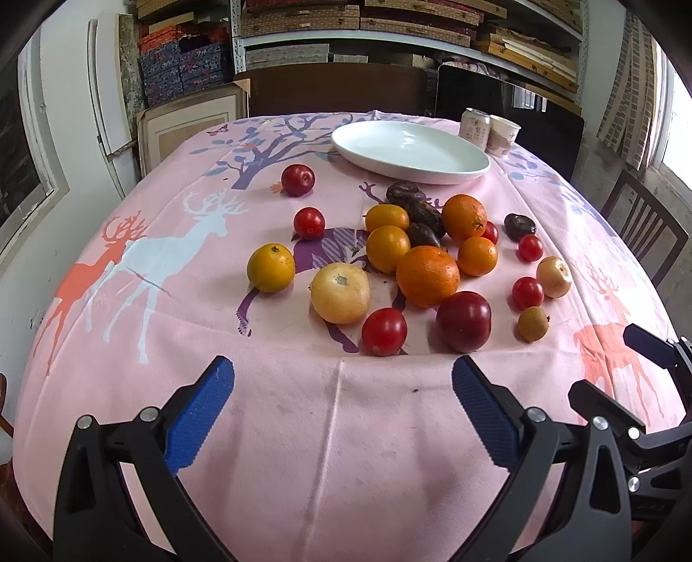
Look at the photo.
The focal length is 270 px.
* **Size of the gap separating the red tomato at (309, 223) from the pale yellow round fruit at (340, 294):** 0.064 m
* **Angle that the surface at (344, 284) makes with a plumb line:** 86°
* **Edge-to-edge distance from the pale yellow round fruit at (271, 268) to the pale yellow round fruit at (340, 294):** 0.021 m
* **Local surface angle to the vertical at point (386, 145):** 85°
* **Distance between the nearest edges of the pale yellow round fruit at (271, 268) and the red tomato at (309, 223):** 0.048 m
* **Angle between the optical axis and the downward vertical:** 42°
